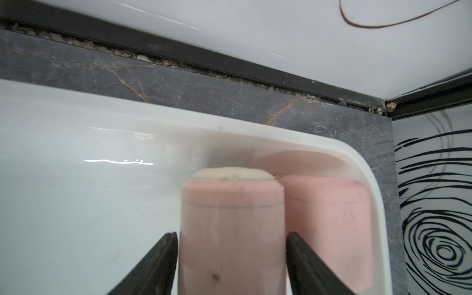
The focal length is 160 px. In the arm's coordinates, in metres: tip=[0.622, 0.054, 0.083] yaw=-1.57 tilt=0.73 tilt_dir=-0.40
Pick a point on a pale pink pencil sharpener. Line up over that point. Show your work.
Pale pink pencil sharpener: at (231, 204)
Going straight down, the gripper lands at: (232, 240)
Offset right in the picture ≈ -0.009 m
Offset up in the picture ≈ 0.022 m
Picture right, in the arm's axes = (cos(yaw), sin(yaw)) = (cos(-1.57), sin(-1.57)) = (0.001, -1.000)
Picture up, in the arm's axes = (-sin(yaw), cos(yaw)) = (1.000, 0.001)
Move = offset right × picture right + offset up × picture up = -0.009 × (0.001, -1.000) + 0.022 × (1.000, 0.001) = (0.022, 0.009) m
Goal = tip + move = (0.622, 0.054) + (0.022, 0.009) = (0.644, 0.063) m
Length of the move = √(0.022² + 0.009²) = 0.024 m
Already lined up (within 0.02 m)? 0.024 ≥ 0.02, so no
